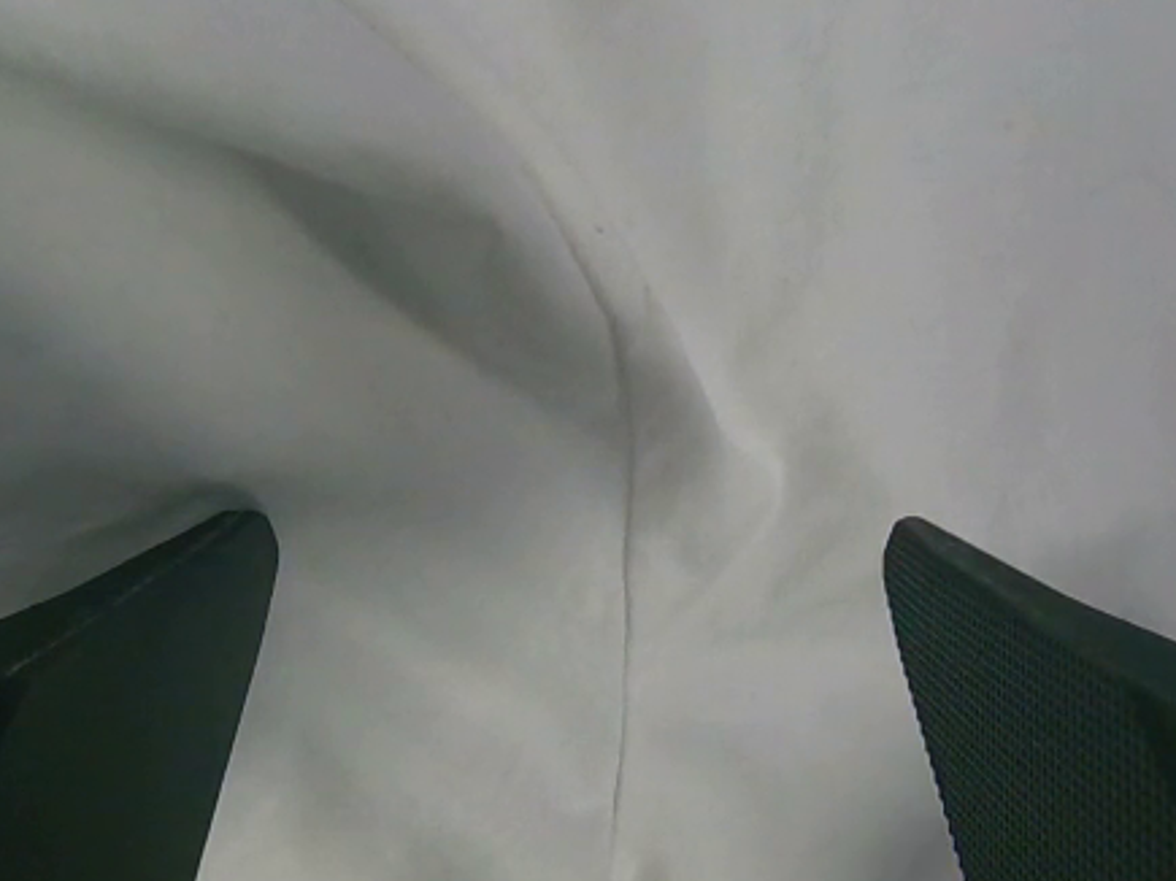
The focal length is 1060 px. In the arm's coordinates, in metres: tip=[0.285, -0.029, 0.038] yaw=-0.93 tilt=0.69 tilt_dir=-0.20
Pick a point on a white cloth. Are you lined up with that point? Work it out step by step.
White cloth: pixel (590, 185)
Where the gripper would land if lowered vertically: (490, 470)
Offset right in the image ≈ 0.018 m
Offset up in the image ≈ 0.044 m
Image right, in the arm's axes = (cos(yaw), sin(yaw)) = (cos(-0.93), sin(-0.93)) = (0.598, -0.802)
Image up, in the arm's axes = (-sin(yaw), cos(yaw)) = (0.802, 0.598)
Move = offset right × image right + offset up × image up = 0.018 × (0.598, -0.802) + 0.044 × (0.802, 0.598) = (0.046, 0.012) m
New position = tip + move = (0.285, -0.029) + (0.046, 0.012) = (0.331, -0.017) m
Distance to move = √(0.046² + 0.012²) = 0.048 m
Lined up (within 0.02 m)? 0.048 ≥ 0.02, so no
